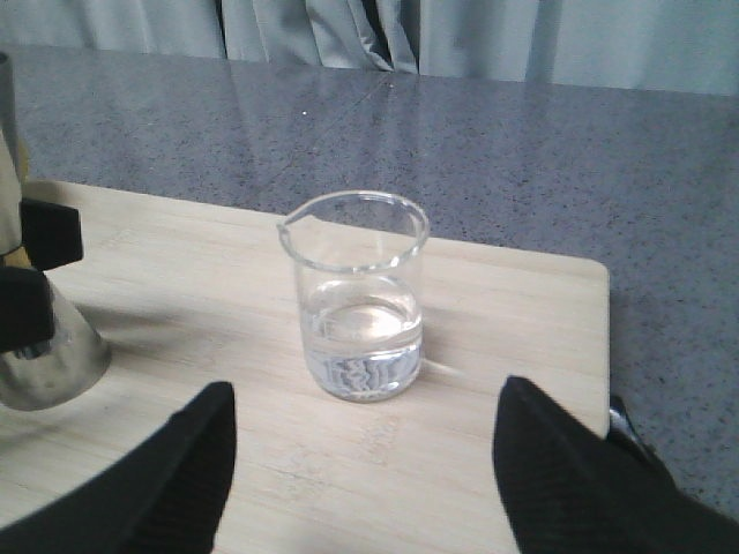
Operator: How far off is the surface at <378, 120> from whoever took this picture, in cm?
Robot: 48 cm
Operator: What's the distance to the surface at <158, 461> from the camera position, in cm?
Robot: 8 cm
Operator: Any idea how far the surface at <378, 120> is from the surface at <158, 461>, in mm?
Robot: 428 mm
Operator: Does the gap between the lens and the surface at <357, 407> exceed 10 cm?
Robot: yes
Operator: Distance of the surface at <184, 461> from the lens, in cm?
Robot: 8 cm
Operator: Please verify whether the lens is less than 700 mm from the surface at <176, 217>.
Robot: yes
